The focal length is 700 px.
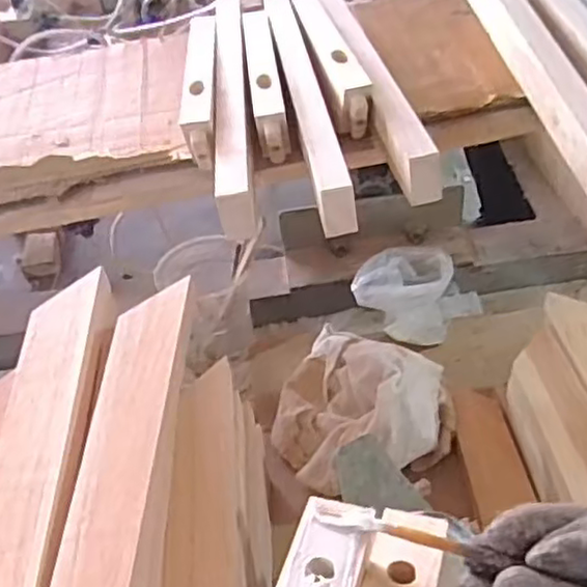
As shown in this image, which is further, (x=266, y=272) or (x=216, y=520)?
(x=266, y=272)

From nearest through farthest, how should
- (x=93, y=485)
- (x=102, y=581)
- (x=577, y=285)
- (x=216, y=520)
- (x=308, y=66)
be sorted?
(x=102, y=581) → (x=93, y=485) → (x=216, y=520) → (x=308, y=66) → (x=577, y=285)

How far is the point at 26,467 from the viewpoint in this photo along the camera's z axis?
492mm

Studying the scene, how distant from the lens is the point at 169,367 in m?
0.550

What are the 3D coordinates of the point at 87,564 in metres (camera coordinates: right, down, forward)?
(-0.129, 0.171, 0.435)

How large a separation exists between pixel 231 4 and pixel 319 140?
312mm

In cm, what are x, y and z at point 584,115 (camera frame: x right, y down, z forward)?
(26.0, -15.8, 62.1)

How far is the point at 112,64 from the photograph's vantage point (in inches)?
35.85

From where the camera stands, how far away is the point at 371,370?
2.267 ft

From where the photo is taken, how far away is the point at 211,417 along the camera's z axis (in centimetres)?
62.2

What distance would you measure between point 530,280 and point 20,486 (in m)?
0.655

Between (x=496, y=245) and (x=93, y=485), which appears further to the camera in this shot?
(x=496, y=245)

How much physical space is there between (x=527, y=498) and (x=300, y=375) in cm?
27.3

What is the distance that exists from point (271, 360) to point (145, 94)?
35.0 cm

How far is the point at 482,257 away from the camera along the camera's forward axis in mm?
906

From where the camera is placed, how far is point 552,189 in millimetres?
959

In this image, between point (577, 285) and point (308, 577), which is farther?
point (577, 285)

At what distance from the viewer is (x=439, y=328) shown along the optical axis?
846 mm

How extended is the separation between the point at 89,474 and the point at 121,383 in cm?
8.1

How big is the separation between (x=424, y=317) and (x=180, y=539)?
42.4 cm

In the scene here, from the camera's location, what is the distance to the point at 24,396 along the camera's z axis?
21.21 inches

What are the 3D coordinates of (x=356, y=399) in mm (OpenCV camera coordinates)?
(65, 111, 717)

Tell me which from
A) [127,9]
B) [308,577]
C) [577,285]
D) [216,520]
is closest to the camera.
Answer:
[308,577]
